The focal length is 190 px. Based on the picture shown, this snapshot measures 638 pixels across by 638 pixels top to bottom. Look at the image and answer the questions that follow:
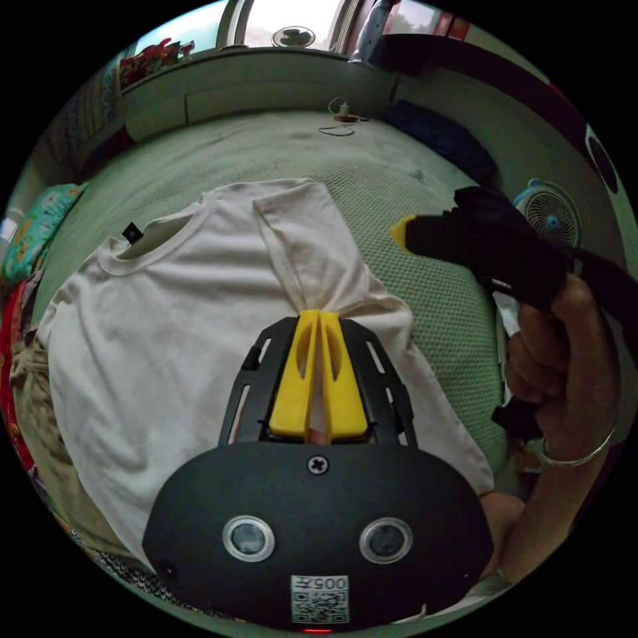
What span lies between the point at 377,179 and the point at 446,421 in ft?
1.557

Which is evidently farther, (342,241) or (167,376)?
(342,241)

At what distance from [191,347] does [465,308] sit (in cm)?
37.1

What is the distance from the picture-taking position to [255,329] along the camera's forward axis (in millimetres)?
191

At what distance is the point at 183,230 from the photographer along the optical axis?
209 millimetres

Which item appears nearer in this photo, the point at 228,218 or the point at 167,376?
the point at 167,376

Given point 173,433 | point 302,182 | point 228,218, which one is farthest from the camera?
point 302,182

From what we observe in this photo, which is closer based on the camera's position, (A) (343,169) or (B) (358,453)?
(B) (358,453)

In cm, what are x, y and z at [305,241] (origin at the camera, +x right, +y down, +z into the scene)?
(-2.2, -10.7, 22.9)

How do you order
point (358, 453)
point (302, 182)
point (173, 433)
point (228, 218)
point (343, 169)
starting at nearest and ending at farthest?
point (358, 453), point (173, 433), point (228, 218), point (302, 182), point (343, 169)

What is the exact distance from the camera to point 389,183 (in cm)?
34.0

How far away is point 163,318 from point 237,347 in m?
0.104

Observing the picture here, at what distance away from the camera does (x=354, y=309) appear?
0.678 ft

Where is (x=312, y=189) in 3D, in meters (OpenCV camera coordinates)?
(-0.017, -0.229, 0.270)

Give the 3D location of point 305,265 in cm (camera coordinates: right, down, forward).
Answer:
(-2.0, -7.1, 21.9)

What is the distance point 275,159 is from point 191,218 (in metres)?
0.269

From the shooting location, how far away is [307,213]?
0.814ft

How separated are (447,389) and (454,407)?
0.091 ft

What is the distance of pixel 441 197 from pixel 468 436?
539 millimetres

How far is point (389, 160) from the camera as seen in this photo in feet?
1.376

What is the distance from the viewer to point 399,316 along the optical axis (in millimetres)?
206

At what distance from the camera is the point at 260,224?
23.1cm

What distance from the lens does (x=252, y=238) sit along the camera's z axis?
0.223 meters
